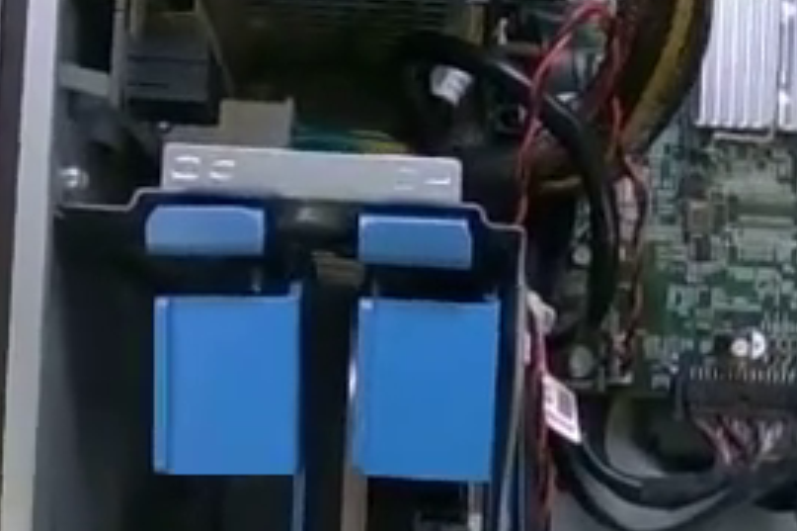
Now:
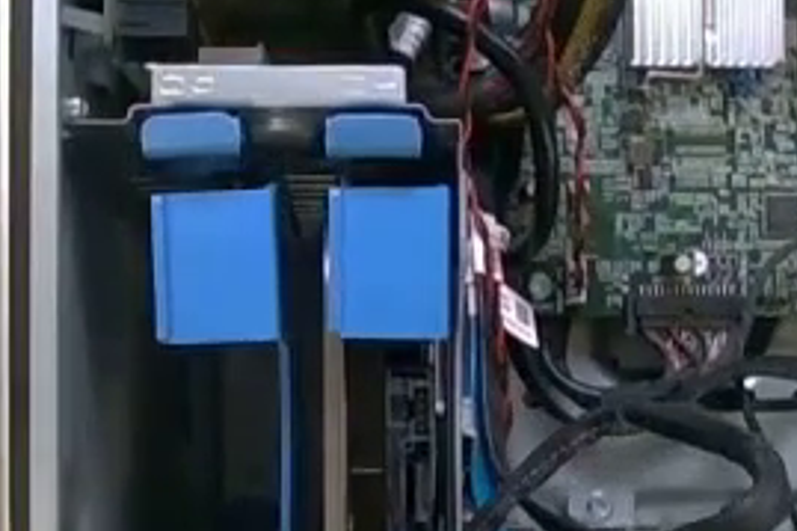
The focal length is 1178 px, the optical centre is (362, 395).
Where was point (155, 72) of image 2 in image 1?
[168, 147]
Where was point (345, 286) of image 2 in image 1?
[372, 415]
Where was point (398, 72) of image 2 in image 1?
[453, 164]
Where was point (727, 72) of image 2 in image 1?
out of view
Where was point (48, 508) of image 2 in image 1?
out of view
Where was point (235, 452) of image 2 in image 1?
[237, 520]
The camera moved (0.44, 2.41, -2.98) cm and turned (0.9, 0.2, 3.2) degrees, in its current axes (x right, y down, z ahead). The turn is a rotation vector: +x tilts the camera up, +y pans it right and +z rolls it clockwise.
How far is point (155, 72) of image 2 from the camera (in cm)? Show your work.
Match in image 1: (168, 147)
Lens distortion: small
Without the rotation = (168, 147) rotated by (-0.9, -0.2, -3.2) degrees = (151, 177)
Shift in y = 177 - 72 = 105 px
Pixels from centre = 177 - 395 = -218 px
Depth = (focal length · move down - pixels from centre · move ahead) / shift = (1178 · 2.41 - (-218) · (-2.98)) / 105 = (2838.98 - 649.64) / 105 = 2189.34 / 105 = 20.9 cm
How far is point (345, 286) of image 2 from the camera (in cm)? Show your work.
Match in image 1: (372, 415)
Lens distortion: small
Without the rotation = (372, 415) rotated by (-0.9, -0.2, -3.2) degrees = (370, 433)
Shift in y = 433 - 286 = 147 px
Pixels from centre = 433 - 395 = 38 px
Depth = (focal length · move down - pixels from centre · move ahead) / shift = (1178 · 2.41 - 38 · (-2.98)) / 147 = (2838.98 - (-113.24)) / 147 = 2952.22 / 147 = 20.1 cm
